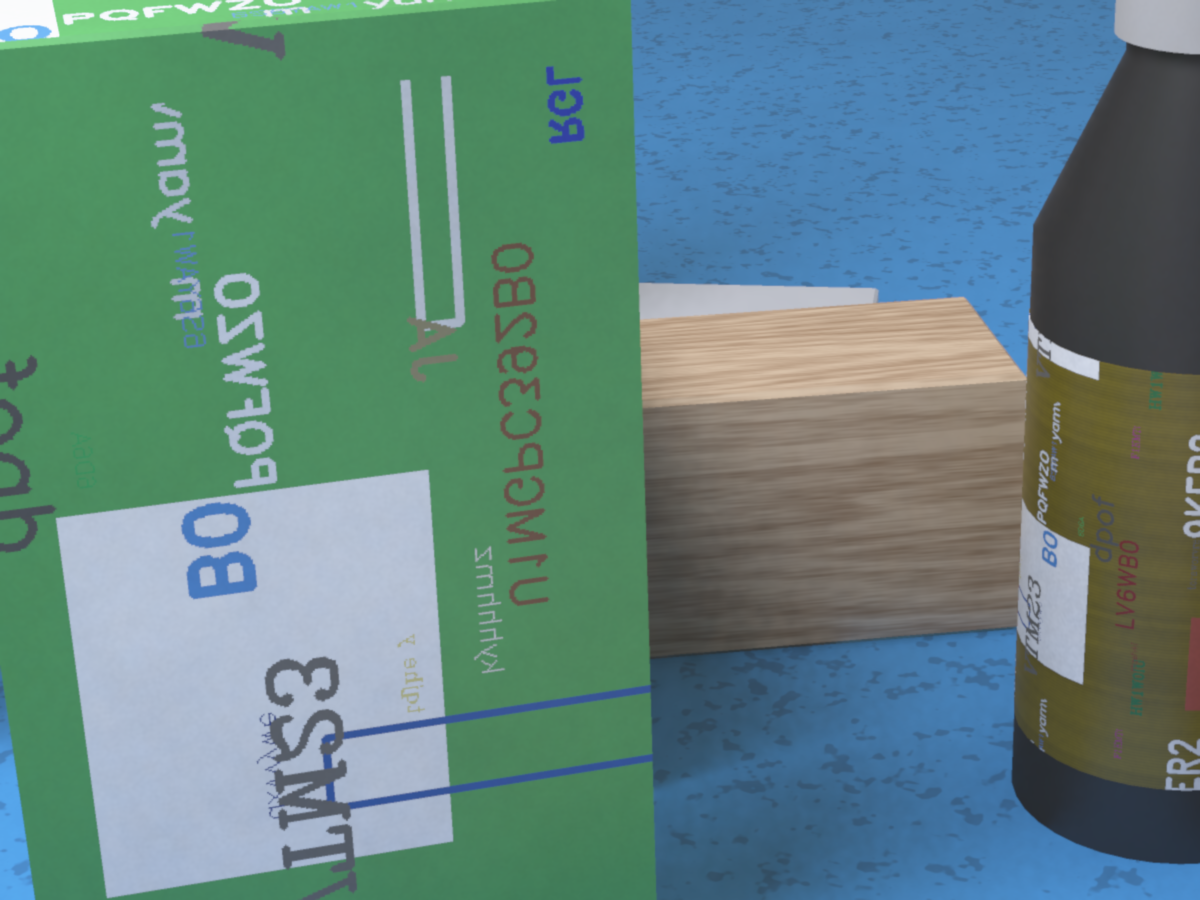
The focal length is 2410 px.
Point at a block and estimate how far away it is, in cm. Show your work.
Location: (829, 476)
Endpoints: (823, 307), (846, 642)
Apparent span = sqrt((846 - 823)**2 + (642 - 307)**2) = 336 px
Physical span ~ 7.2 cm
Distance from the camera = focal length * physical span / apparent span = 2410 * 7.2 / 336 = 51.6 cm
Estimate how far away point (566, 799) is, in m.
0.358
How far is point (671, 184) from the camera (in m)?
0.804
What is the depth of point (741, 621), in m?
0.494
